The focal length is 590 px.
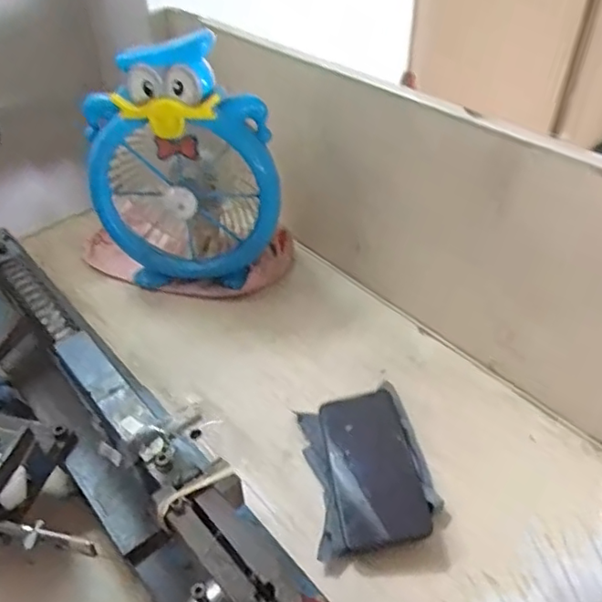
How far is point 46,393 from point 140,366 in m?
0.109

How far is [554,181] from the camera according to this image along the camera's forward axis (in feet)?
1.648

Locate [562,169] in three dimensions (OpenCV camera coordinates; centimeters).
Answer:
(21.7, -10.9, 49.1)

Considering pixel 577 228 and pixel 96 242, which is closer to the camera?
pixel 577 228

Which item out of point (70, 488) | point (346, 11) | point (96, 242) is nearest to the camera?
point (70, 488)

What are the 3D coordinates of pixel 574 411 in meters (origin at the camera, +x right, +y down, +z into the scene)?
(0.271, 0.110, 0.588)

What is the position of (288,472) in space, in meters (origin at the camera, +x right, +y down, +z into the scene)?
(-0.012, 0.167, 0.577)

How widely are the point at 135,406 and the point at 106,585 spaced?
0.584ft

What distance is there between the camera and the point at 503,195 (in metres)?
0.550

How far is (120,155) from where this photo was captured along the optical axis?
2.375 feet

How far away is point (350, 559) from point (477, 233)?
1.093 ft

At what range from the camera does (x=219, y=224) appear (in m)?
0.830

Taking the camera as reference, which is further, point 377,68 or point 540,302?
point 377,68

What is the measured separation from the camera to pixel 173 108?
61.4 cm

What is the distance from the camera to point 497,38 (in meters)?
1.840

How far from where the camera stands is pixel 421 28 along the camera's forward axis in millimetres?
1629

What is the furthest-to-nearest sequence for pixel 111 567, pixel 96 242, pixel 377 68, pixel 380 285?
1. pixel 377 68
2. pixel 96 242
3. pixel 380 285
4. pixel 111 567

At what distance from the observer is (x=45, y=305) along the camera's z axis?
0.539 m

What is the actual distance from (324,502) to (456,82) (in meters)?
1.641

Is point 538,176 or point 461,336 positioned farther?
point 461,336

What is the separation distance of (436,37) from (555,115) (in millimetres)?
764

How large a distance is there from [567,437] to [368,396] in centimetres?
20.3

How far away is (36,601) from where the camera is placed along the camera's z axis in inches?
19.76
